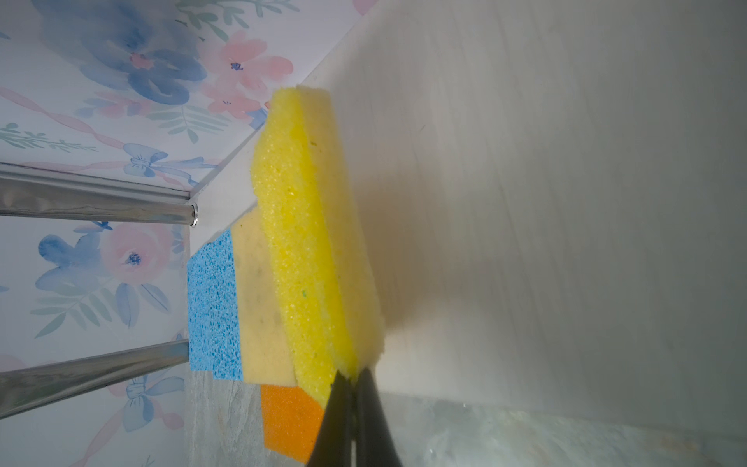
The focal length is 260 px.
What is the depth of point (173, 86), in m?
0.33
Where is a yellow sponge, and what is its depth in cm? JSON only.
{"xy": [302, 183], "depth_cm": 9.0}
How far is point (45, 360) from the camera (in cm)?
46.0
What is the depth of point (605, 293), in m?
0.08
